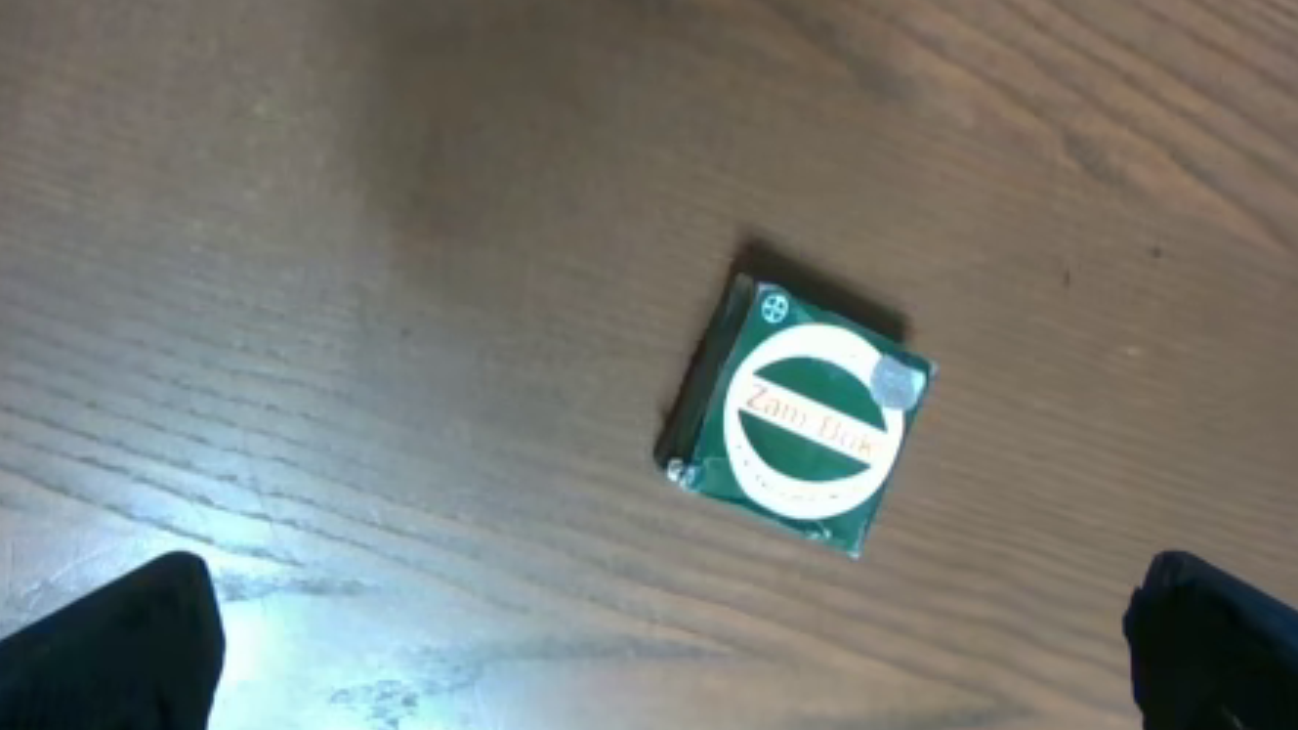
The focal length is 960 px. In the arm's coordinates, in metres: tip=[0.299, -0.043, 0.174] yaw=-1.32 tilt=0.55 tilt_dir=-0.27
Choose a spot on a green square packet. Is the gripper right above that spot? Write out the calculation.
Green square packet: pixel (807, 388)
Spot straight below the gripper: (475, 402)
Gap right in the image ≈ 0.090 m
Gap up in the image ≈ 0.005 m
Image right, in the arm's axes = (cos(yaw), sin(yaw)) = (cos(-1.32), sin(-1.32)) = (0.248, -0.969)
Image up, in the arm's axes = (-sin(yaw), cos(yaw)) = (0.969, 0.248)
Move = gap right * image right + gap up * image up = 0.090 * (0.248, -0.969) + 0.005 * (0.969, 0.248) = (0.027, -0.086) m
Goal = tip + move = (0.299, -0.043) + (0.027, -0.086) = (0.326, -0.129) m
Length of the move = sqrt(0.027^2 + (-0.086)^2) = 0.090 m
Lined up (within 0.02 m)? 0.090 >= 0.02, so no
